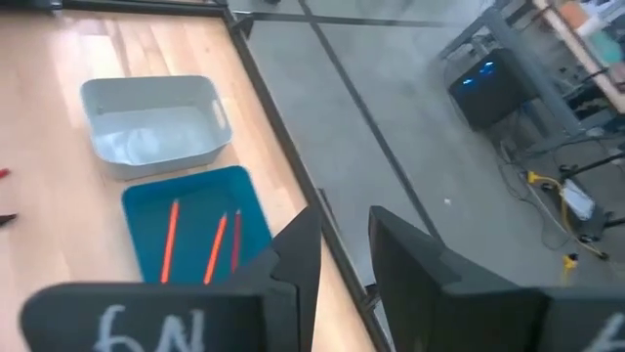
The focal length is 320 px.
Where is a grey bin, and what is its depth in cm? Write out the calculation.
Pixel: (161, 132)
Opposite edges: (91, 133), (222, 107)
Span in the image = √((222 - 91)² + (133 - 107)²) = 134 px
Physical span ≈ 20.8 cm
Depth = focal length · physical span / span in the image = 320 · 20.8 / 134 = 49.7 cm
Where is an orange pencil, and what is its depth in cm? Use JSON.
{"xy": [222, 221], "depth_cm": 53.0}
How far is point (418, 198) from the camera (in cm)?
201.4
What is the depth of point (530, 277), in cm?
216.0
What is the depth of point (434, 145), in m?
2.335
